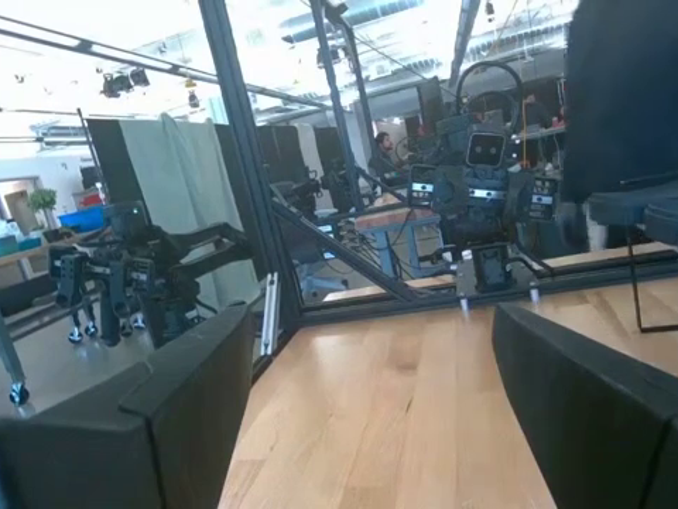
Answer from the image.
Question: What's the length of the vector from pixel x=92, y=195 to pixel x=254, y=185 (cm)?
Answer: about 396.3 centimetres

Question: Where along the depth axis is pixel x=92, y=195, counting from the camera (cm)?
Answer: about 412.8 centimetres

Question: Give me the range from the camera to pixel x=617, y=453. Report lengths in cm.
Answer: about 6.7 centimetres

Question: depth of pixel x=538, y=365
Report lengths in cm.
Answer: about 8.7 centimetres

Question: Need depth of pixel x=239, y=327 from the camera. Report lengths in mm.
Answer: about 89 millimetres

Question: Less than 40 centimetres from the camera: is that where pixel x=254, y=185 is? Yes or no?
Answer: no

